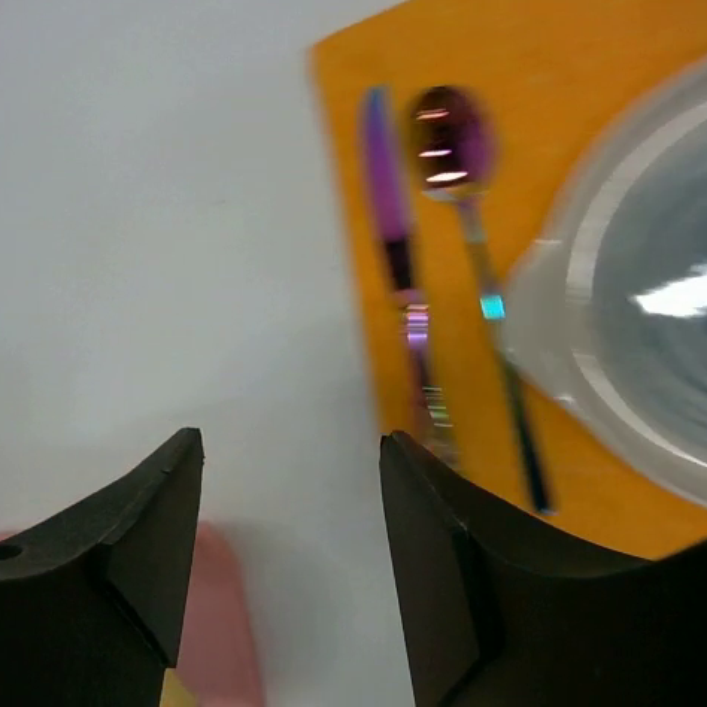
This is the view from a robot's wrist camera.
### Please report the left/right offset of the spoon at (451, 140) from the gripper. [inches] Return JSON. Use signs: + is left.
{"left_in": -3.0}

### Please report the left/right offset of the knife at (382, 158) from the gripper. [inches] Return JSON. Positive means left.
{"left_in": -1.8}

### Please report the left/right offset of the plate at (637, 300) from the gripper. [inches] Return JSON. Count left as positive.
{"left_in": -5.9}

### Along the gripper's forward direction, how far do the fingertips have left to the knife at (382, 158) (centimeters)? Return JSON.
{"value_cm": 19.5}

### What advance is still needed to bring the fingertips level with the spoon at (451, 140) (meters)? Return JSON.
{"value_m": 0.179}

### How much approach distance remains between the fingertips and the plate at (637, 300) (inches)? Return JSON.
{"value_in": 4.0}

